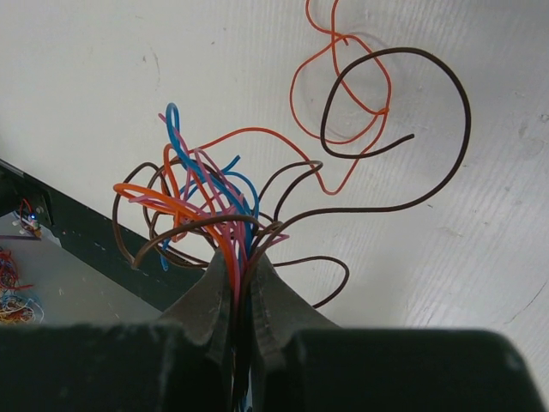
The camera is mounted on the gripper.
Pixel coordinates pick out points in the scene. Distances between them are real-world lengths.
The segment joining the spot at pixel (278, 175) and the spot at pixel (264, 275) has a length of 23.1 cm.
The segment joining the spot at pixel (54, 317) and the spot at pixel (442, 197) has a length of 89.8 cm.
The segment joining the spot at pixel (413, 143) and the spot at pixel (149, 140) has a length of 26.9 cm.
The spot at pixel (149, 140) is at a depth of 39.6 cm.
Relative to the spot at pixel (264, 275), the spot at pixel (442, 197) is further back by 16.5 cm.
